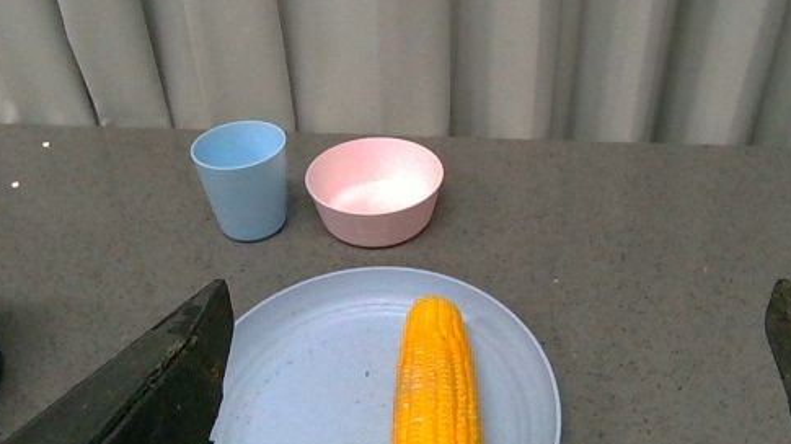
[request] what in-plane offset gets the end effector aligned with the corn at pixel 436,410 in the wrist cam view
No need to be exact. Reply in plain English.
[reply] Jog 1 centimetre to the left and 23 centimetres down.
[request] I'd like the distance from the camera to the corn at pixel 436,410. No need to be exact. Reply in plain English.
[reply] About 35 centimetres.
